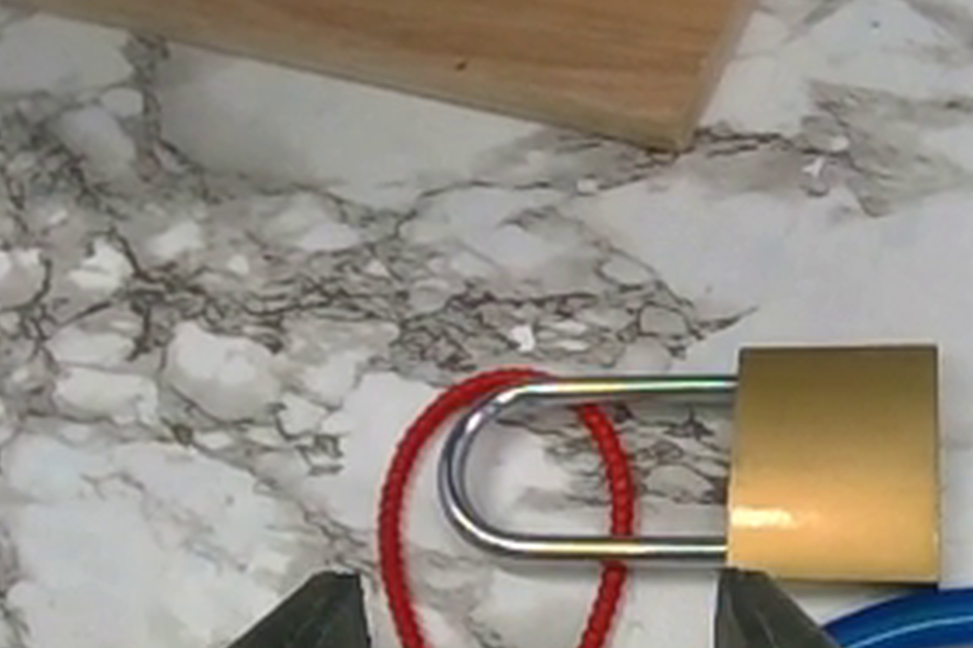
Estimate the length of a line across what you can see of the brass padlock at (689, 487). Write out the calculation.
True span ≈ 4.4 cm
Edges: (689, 376), (689, 562)
Span in pixels = 562 − 376 = 186 px
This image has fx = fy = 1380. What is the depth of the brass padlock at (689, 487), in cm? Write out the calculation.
Depth = focal length × true span ÷ span in pixels = 1380 × 4.4 ÷ 186 = 32.6 cm
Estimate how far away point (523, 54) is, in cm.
37.6
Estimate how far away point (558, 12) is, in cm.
38.0
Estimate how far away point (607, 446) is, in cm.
32.5
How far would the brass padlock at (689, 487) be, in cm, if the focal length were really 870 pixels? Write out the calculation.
Depth = focal length × true span ÷ span in pixels = 870 × 4.4 ÷ 186 = 20.6 cm
